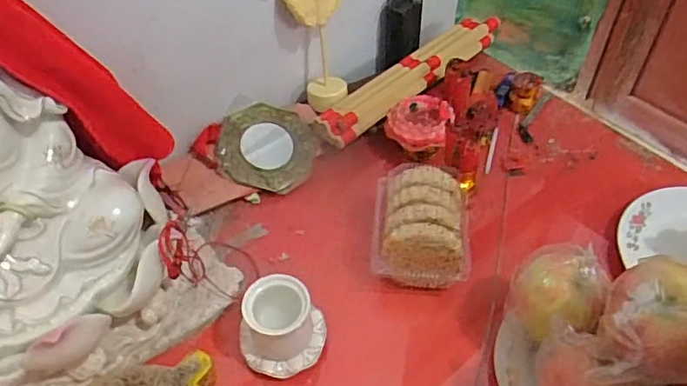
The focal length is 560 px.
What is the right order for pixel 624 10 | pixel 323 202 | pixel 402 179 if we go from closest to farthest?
pixel 402 179 → pixel 323 202 → pixel 624 10

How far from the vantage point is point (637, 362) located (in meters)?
0.41

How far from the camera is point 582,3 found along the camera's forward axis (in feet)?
6.12

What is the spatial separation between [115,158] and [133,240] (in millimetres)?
85

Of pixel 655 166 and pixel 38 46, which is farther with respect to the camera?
pixel 655 166

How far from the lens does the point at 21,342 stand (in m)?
0.48

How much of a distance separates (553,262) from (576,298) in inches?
1.48

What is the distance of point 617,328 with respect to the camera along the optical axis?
425 millimetres

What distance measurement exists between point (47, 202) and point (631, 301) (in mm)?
478

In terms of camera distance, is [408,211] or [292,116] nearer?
[408,211]

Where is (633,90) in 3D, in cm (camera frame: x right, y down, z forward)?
(93.5, -32.9, 180.8)

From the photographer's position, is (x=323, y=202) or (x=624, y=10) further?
(x=624, y=10)

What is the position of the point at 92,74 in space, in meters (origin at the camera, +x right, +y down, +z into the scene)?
(-0.217, -0.103, 0.486)

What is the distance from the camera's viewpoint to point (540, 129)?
78.4 centimetres

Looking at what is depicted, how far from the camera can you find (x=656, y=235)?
0.65 metres

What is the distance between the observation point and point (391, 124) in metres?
0.73

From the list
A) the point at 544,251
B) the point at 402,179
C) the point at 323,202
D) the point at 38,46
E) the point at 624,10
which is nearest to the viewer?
the point at 38,46

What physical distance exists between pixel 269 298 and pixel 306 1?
14.52 inches

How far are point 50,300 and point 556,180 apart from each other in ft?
1.92

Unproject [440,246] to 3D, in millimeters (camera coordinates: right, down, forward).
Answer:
(100, 55, 576)

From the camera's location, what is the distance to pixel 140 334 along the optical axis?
577 mm

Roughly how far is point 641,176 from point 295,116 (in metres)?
0.46

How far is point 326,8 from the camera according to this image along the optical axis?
70.9cm
